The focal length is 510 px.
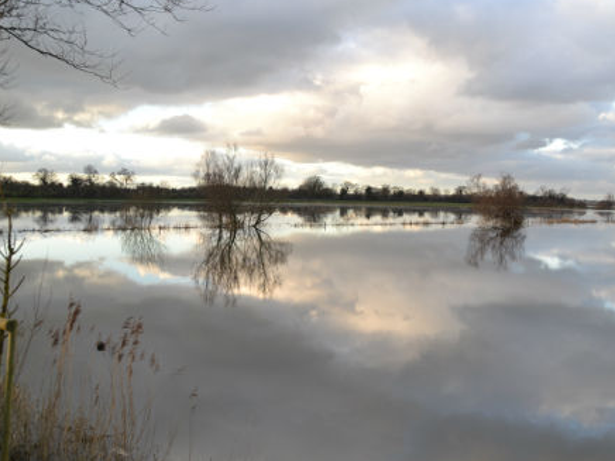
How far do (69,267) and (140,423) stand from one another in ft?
40.0

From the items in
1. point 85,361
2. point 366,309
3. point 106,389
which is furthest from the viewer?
point 366,309

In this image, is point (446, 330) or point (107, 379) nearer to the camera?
point (107, 379)

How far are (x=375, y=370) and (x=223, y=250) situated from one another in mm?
15638

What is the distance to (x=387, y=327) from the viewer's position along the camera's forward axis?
1030 centimetres

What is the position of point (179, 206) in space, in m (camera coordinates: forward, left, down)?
(72.12, 17.47, -3.19)

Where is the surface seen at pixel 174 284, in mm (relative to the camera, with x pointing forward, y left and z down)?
(14638, 3734, 1529)

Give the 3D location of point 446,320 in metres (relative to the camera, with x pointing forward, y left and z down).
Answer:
(10.94, -3.03, 1.97)

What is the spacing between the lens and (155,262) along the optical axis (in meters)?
18.7

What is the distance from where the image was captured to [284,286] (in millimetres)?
14391

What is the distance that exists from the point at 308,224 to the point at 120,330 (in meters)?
30.4

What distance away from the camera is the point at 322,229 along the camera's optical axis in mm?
35333

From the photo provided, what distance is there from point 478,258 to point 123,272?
13967 mm

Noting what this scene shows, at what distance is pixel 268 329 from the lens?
10146 mm

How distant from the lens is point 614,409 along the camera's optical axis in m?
6.50

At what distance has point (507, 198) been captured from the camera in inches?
1690

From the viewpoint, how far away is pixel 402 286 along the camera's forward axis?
14.6 metres

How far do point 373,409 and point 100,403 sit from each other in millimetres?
3298

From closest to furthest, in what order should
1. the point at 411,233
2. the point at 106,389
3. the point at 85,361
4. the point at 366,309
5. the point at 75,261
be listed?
the point at 106,389, the point at 85,361, the point at 366,309, the point at 75,261, the point at 411,233

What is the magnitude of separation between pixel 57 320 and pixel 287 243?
1593cm

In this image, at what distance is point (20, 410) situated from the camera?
16.6 ft

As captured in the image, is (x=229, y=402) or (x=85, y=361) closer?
(x=229, y=402)

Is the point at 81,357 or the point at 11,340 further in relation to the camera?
the point at 81,357
